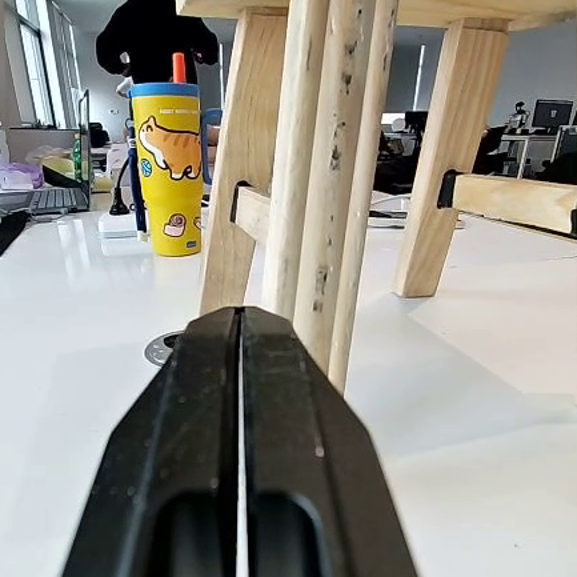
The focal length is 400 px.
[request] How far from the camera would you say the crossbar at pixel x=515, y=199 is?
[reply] Looks like 10 in.
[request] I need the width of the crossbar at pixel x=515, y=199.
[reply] I'd say 1 in.
